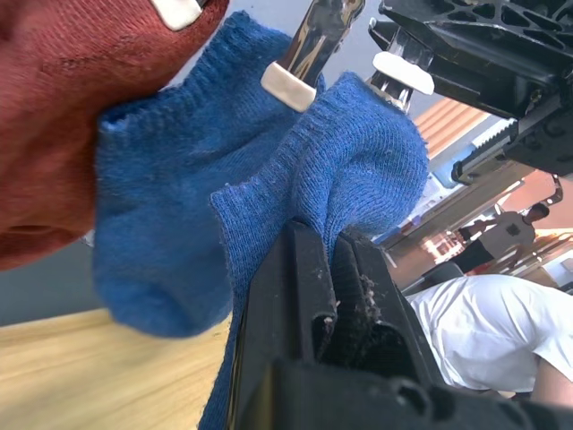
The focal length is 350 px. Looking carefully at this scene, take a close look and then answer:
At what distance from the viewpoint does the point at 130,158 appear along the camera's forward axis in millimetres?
135

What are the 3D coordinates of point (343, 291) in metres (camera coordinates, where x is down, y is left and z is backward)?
(0.016, -0.012, -0.073)

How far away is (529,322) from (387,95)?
1.016m

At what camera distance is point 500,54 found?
0.104m

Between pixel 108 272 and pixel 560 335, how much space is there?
3.432 ft

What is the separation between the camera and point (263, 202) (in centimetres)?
10.1

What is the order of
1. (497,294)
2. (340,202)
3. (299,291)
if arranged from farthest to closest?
(497,294), (340,202), (299,291)

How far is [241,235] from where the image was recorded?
10.0cm

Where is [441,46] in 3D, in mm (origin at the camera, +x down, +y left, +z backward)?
(-53, -49, -109)

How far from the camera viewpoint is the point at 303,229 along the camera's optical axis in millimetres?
84

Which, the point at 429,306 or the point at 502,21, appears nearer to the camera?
the point at 502,21

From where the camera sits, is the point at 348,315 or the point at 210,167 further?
the point at 210,167

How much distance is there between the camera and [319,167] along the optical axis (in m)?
0.093

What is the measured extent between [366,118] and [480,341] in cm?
101.1

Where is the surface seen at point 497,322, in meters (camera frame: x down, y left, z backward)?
(0.282, -0.547, -0.904)

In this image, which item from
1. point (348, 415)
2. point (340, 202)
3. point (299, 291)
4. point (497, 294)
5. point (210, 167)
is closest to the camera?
point (348, 415)

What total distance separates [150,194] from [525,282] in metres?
1.069

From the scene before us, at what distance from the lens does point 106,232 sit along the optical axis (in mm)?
158

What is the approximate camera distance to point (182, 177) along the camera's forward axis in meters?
0.147

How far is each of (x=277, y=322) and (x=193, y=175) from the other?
0.100m

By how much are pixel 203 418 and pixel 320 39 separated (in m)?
0.114

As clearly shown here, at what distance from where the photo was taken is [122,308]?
184mm

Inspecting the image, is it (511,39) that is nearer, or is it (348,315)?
(348,315)
